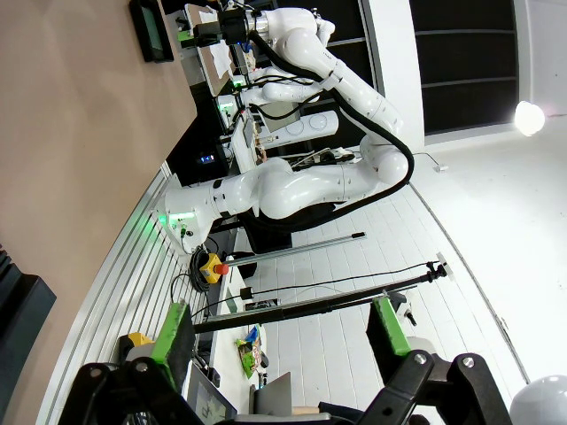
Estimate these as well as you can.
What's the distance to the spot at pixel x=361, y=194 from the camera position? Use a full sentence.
The range from the camera to the spot at pixel x=361, y=194 is 86.9 centimetres.

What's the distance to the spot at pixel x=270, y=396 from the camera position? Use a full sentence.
The range from the camera to the spot at pixel x=270, y=396 is 104.2 centimetres.

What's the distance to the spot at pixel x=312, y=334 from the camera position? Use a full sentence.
The range from the camera to the spot at pixel x=312, y=334 is 252.1 centimetres.

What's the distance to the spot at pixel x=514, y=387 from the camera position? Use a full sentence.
The range from the camera to the spot at pixel x=514, y=387 is 163.0 centimetres.

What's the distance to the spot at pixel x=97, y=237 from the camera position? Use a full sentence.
The range from the camera to the spot at pixel x=97, y=237 is 39.1 centimetres.

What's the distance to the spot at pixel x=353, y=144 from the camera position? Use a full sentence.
The range from the camera to the spot at pixel x=353, y=144 is 508.3 centimetres.

